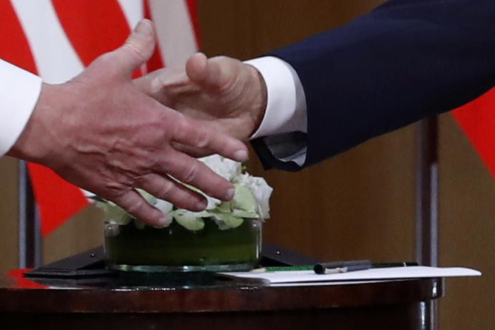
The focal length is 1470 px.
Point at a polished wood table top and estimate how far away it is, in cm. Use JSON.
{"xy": [158, 294], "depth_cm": 134.9}
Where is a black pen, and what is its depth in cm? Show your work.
Position in the image: (354, 265)
Edge pixels: (313, 268), (418, 264)
Size in pixels = √((418 - 313)² + (268 - 264)²) = 105 px
True size ≈ 10.9 cm
Distance from the camera = focal length × true size / size in pixels = 1470 × 10.9 / 105 = 152.6 cm
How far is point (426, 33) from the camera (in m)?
1.79
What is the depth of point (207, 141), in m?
1.60
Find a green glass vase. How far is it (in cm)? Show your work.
Position in the image: (184, 247)
Edge pixels: (105, 249), (261, 246)
Size in pixels = √((261 - 105)² + (249 - 246)²) = 156 px
True size ≈ 16.1 cm
Distance from the camera = focal length × true size / size in pixels = 1470 × 16.1 / 156 = 151.7 cm
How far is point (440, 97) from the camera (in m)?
1.78
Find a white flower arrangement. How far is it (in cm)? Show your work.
Position in the image: (215, 208)
Edge pixels: (104, 219), (272, 191)
Size in pixels = √((272 - 104)² + (219 - 191)²) = 170 px
True size ≈ 17.9 cm
Distance from the camera = focal length × true size / size in pixels = 1470 × 17.9 / 170 = 154.8 cm
